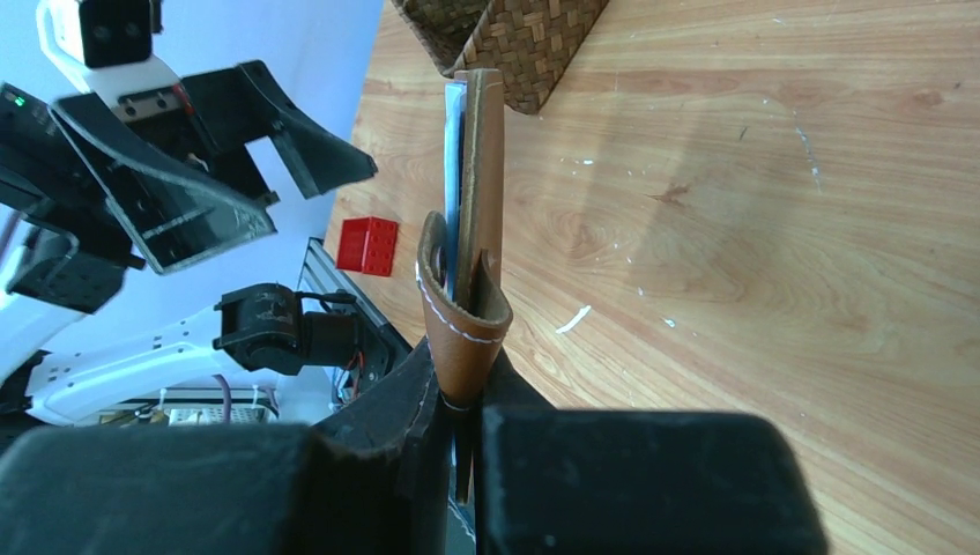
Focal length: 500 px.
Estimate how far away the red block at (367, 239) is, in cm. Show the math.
Actual size ≈ 6.1 cm
Endpoints: (363, 272), (370, 218)
Size in the image = sqrt((370 - 363)^2 + (272 - 218)^2) = 54 px
Depth = focal length * actual size / size in the image = 500 * 6.1 / 54 = 56.5 cm
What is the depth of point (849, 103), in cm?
21.0
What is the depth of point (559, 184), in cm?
35.4
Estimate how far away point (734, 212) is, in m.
0.245
